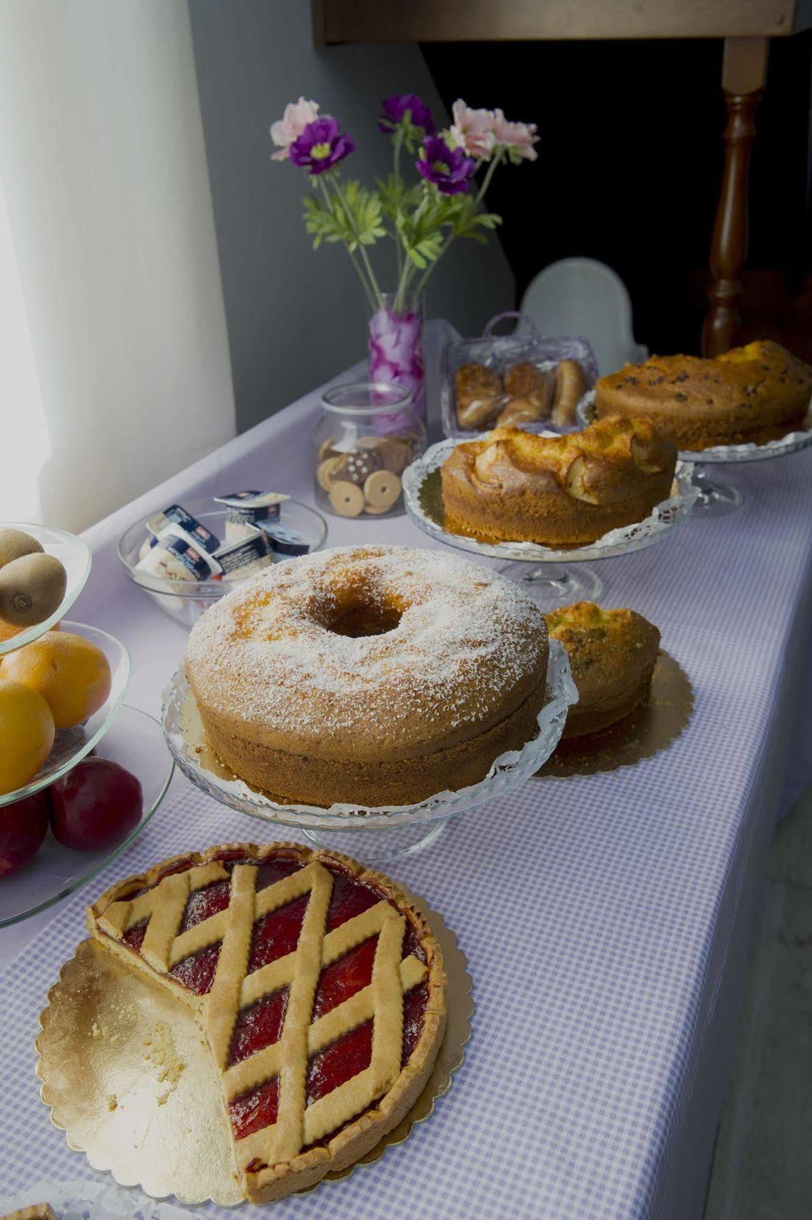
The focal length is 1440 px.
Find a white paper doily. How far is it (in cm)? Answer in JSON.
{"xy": [535, 549], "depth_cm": 134.3}
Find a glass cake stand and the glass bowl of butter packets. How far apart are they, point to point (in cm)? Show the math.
Glass cake stand: at (363, 820), depth ≈ 99.8 cm
Glass bowl of butter packets: at (214, 547), depth ≈ 140.7 cm
Gap across the image ≈ 26.1 cm
Depth gap = 140.7 − 99.8 = 40.9 cm
Total distance = √(gap across the image² + depth gap²) = √(26.1² + 40.9²) = 48.5 cm
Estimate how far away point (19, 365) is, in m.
1.439
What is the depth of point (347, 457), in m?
1.643
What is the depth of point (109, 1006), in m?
0.959
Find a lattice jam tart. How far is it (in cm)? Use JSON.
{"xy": [291, 997], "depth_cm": 93.6}
